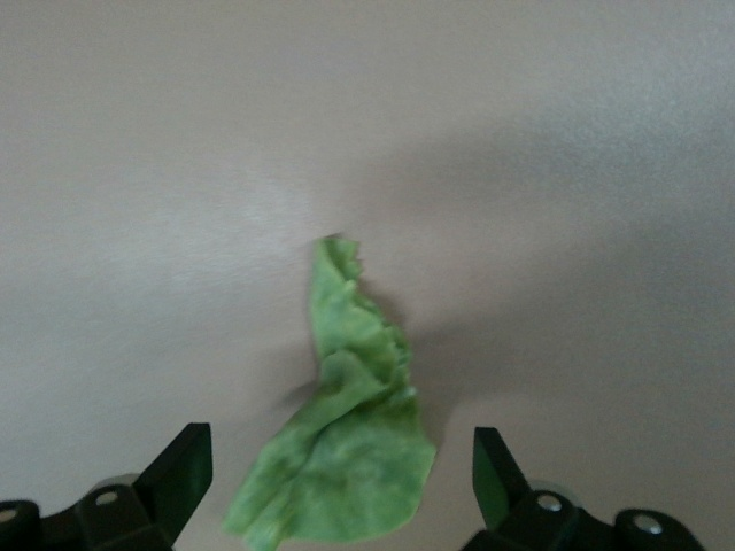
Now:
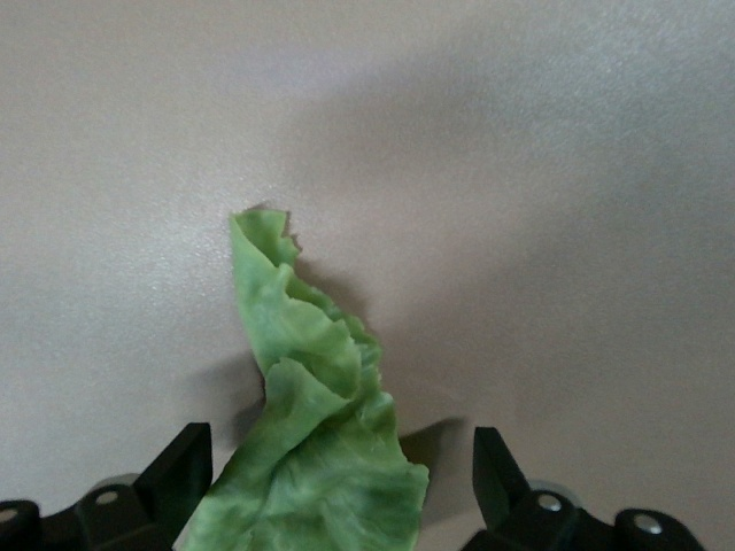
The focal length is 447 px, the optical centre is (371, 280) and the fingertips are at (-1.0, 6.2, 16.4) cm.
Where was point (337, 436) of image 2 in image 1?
[371, 414]
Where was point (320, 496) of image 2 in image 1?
[349, 462]
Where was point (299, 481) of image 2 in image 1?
[336, 446]
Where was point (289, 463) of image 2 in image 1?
[332, 430]
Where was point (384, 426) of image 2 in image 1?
[408, 411]
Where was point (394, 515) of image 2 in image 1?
[405, 482]
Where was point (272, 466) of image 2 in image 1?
[319, 430]
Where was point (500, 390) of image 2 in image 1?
[508, 391]
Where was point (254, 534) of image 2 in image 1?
[294, 485]
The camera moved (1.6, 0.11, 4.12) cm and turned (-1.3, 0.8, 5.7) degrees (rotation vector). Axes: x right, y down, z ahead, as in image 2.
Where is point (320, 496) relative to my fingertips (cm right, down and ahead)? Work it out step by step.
Same point in image 1: (349, 462)
Lens distortion: small
With the camera's turn undone = (349, 462) rotated by (1.3, -0.8, -5.7) degrees = (361, 452)
Shift in y = 452 - 496 = -44 px
Pixels from centre = 452 - 280 = 172 px
Depth = (focal length * move down - pixels from centre * move ahead) / shift = (447 * 0.11 - 172 * 4.12) / (-44) = (49.17 - 708.64) / (-44) = -659.47 / (-44) = 15.0 cm
Right of the camera = (x - centre x) * depth / focal length = (320 - 371) * 15.0 / 447 = -1.7 cm
Down from the camera = (y - centre y) * depth / focal length = (496 - 280) * 15.0 / 447 = 7.2 cm
Offset = (right, down, depth) - fingertips = (-1.7, 7.2, 15.0) - (-1.0, 6.2, 16.4) = (-0.7, 1.0, -1.4) cm
Between the fingers? yes
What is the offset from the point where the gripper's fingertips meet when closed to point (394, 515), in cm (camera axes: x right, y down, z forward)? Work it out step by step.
Same point in image 1: (405, 482)
Lens distortion: small
With the camera's turn undone = (405, 482) rotated by (1.3, -0.8, -5.7) degrees = (418, 466)
Shift in y = 466 - 515 = -49 px
Pixels from centre = 466 - 280 = 186 px
Depth = (focal length * move down - pixels from centre * move ahead) / shift = (447 * 0.11 - 186 * 4.12) / (-49) = (49.17 - 766.32) / (-49) = -717.15 / (-49) = 14.6 cm
Right of the camera = (x - centre x) * depth / focal length = (394 - 371) * 14.6 / 447 = 0.8 cm
Down from the camera = (y - centre y) * depth / focal length = (515 - 280) * 14.6 / 447 = 7.7 cm
Offset = (right, down, depth) - fingertips = (0.8, 7.7, 14.6) - (-1.0, 6.2, 16.4) = (1.8, 1.5, -1.8) cm
Between the fingers? maybe
